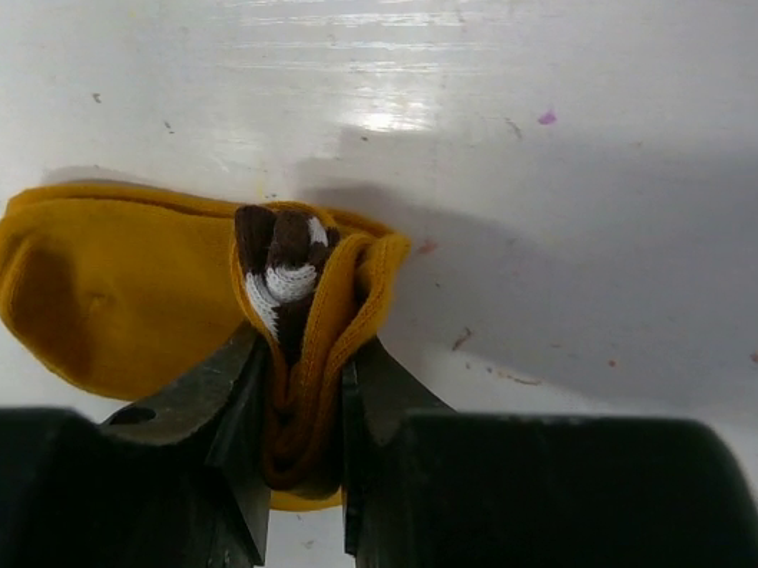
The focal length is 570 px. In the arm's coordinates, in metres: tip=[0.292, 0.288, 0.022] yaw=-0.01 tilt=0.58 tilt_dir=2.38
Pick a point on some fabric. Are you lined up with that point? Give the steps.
Fabric: at (116, 281)
Going straight down, the gripper lands at: (329, 292)
Gap right in the image ≈ -0.073 m
Gap up in the image ≈ -0.012 m
Image right, in the arm's axes = (cos(yaw), sin(yaw)) = (cos(-0.01), sin(-0.01)) = (1.000, -0.010)
Image up, in the arm's axes = (-sin(yaw), cos(yaw)) = (0.010, 1.000)
Move = gap right * image right + gap up * image up = -0.073 * (1.000, -0.010) + (-0.012) * (0.010, 1.000) = (-0.073, -0.011) m
New position = tip + move = (0.292, 0.288) + (-0.073, -0.011) = (0.219, 0.277) m
Distance to move = sqrt((-0.073)^2 + (-0.011)^2) = 0.074 m
Lined up (within 0.02 m)? 0.074 >= 0.02, so no
